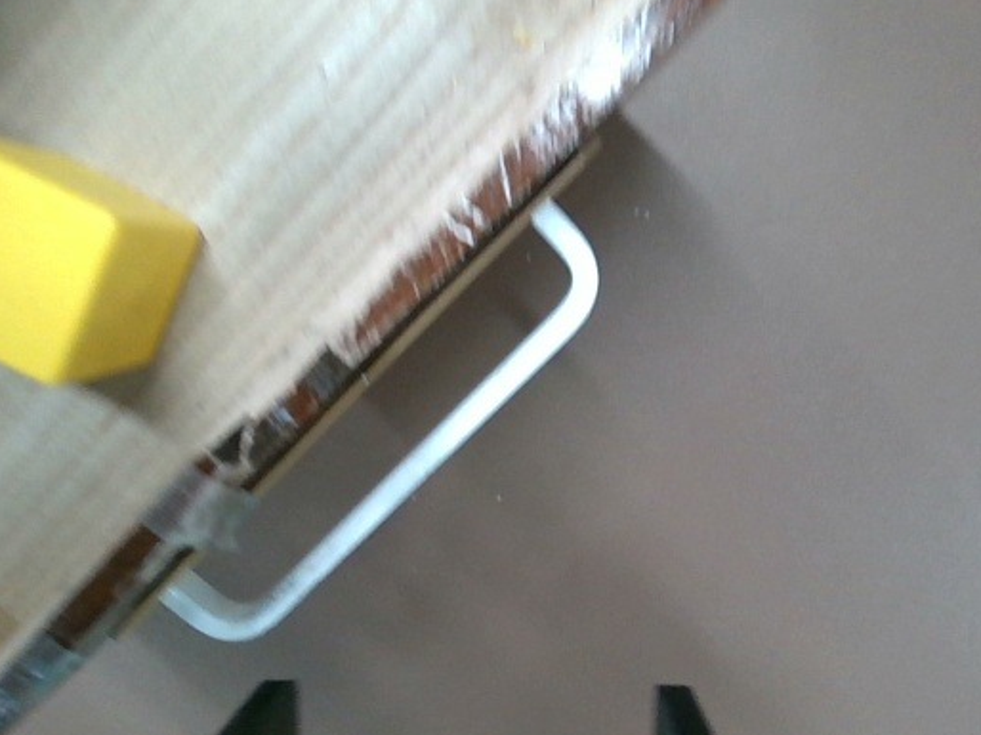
Q: To help someone find the handle at 422,466, should I tell them to look left of the block at 48,256 in the image? Answer in JSON.
A: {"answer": "no"}
Q: If the handle at 422,466 and the block at 48,256 were swept rightward together in the camera's view, which of the block at 48,256 or the handle at 422,466 would be at the back, liable to be bumped from behind? Answer in JSON.
A: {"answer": "the block"}
